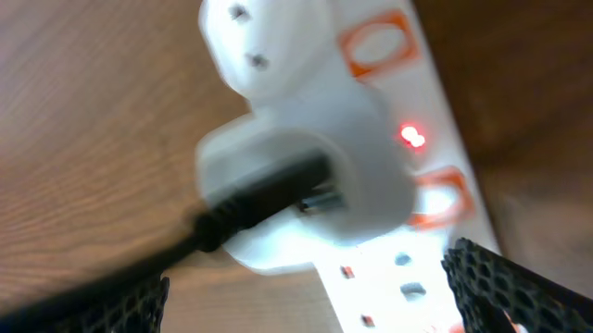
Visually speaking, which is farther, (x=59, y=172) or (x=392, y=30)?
(x=59, y=172)

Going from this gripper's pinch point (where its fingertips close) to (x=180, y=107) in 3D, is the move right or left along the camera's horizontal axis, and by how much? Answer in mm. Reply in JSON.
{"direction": "left", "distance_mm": 64}

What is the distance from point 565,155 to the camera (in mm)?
100

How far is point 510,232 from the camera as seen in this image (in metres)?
0.11

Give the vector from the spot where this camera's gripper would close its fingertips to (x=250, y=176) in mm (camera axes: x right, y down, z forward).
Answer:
(-12, -32, -10)

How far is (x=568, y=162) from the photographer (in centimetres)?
10.0

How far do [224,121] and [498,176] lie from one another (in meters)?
0.12

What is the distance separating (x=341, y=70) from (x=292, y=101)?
2.1cm

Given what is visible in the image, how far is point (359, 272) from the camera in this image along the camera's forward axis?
116 millimetres

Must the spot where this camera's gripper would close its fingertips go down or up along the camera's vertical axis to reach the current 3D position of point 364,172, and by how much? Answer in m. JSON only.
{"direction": "up", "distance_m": 0.033}

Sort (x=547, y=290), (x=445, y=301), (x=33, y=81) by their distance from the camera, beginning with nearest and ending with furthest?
(x=547, y=290) → (x=445, y=301) → (x=33, y=81)

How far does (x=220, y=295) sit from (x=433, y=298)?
13.7 centimetres

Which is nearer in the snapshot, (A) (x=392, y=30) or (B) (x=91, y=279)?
(A) (x=392, y=30)

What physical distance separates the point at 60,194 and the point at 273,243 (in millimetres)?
251

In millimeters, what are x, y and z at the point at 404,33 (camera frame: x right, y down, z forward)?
(35, -41, 94)

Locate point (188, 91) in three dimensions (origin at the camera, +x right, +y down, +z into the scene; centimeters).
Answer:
(-5.8, -4.1, 16.4)

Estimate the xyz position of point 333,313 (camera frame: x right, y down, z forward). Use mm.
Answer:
(21, 79, 160)

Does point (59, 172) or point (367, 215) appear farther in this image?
point (59, 172)

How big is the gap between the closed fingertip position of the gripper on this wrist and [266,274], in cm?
8.5

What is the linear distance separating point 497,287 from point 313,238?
0.154ft

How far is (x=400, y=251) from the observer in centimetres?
10.7

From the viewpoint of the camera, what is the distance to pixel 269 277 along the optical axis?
173mm

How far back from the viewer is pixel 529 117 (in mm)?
102

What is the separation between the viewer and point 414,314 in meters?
0.11

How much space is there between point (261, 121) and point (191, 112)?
0.10 meters

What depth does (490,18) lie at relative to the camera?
0.327 feet

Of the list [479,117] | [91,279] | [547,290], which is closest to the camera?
[547,290]
